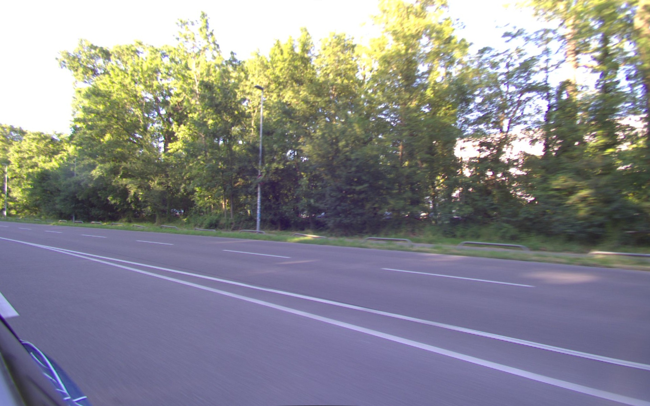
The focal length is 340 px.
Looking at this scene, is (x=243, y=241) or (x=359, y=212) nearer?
(x=243, y=241)

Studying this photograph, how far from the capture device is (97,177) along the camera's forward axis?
2900cm

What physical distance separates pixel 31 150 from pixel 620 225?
7454cm

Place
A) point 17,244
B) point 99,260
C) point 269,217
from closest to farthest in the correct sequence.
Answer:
point 99,260, point 17,244, point 269,217

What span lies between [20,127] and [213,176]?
7703 cm

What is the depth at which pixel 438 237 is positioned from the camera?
48.3 feet

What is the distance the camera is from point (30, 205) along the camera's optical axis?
50.5 m

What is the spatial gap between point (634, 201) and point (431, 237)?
6.65 metres

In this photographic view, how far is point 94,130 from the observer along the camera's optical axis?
30.6 meters

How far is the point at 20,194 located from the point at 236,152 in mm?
49335

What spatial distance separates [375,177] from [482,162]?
4923 millimetres

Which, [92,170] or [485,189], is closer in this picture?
[485,189]

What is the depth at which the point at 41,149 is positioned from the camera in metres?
57.3

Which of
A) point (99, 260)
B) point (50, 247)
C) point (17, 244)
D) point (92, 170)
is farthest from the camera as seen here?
point (92, 170)

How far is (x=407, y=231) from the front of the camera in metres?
16.0

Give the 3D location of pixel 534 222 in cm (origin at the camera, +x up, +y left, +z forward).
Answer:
(-77, -825, 1299)

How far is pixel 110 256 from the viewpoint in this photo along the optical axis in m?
10.4

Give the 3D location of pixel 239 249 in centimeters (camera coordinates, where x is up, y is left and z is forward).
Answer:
(-161, 278, 1170)

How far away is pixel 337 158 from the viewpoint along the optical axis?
16802mm

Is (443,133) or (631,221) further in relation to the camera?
(443,133)

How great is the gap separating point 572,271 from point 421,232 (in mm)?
8604

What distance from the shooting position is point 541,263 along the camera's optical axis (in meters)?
8.35

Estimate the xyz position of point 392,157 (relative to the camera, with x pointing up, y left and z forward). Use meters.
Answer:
(2.40, -4.03, 18.87)
